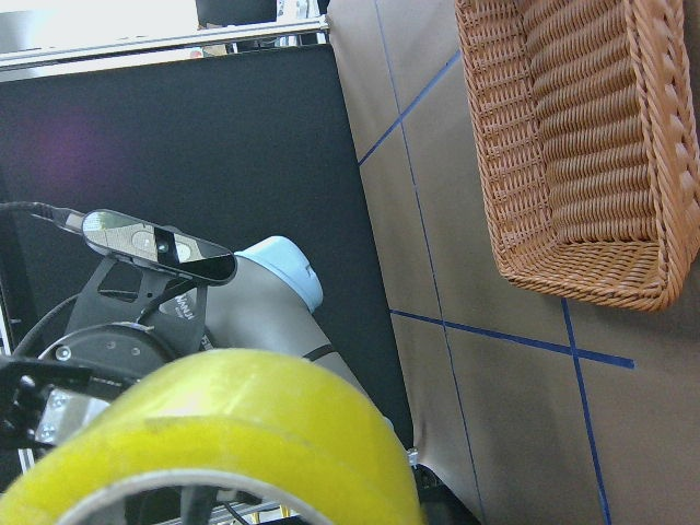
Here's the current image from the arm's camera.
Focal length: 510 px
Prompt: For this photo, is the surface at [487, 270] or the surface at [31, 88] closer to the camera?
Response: The surface at [487, 270]

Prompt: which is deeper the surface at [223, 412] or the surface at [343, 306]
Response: The surface at [343, 306]

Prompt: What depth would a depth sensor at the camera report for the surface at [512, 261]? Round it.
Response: 55 centimeters

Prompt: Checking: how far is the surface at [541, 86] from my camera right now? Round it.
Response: 51 centimeters

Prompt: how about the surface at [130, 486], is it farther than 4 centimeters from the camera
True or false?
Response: True

